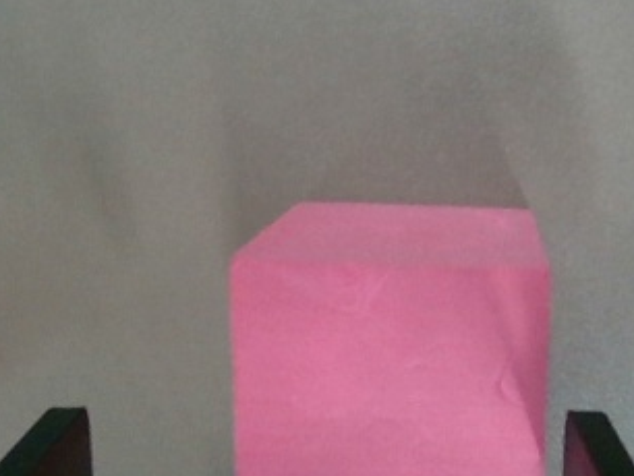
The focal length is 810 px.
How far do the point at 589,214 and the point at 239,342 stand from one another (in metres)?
0.094

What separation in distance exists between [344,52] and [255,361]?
0.272 feet

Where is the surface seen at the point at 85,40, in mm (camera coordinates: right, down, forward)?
(-60, -52, 209)

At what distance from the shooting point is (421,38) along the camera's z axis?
0.193 metres

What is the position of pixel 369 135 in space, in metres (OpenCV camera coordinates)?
(0.013, -0.026, 0.200)

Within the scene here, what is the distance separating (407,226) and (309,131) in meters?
0.040

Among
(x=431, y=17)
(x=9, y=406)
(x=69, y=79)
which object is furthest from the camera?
(x=9, y=406)

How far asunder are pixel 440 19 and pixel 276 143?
0.052 meters

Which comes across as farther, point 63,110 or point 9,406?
point 9,406

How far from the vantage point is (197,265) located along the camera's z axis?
0.217 metres

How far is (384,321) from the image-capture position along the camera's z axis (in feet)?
0.487

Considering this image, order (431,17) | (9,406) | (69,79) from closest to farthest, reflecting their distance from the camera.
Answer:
(431,17) → (69,79) → (9,406)

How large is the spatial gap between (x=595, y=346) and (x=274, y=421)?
0.295ft

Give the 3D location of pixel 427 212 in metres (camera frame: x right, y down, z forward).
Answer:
(0.027, -0.007, 0.196)

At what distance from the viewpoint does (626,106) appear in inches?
7.35

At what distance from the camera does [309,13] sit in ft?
0.645

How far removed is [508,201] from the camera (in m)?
0.197

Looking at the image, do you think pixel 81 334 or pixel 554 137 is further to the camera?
pixel 81 334

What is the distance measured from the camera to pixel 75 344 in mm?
228

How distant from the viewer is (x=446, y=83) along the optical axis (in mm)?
194

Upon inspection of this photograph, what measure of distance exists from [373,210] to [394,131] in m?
0.020

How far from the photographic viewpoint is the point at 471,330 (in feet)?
0.479

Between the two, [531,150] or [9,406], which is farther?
[9,406]
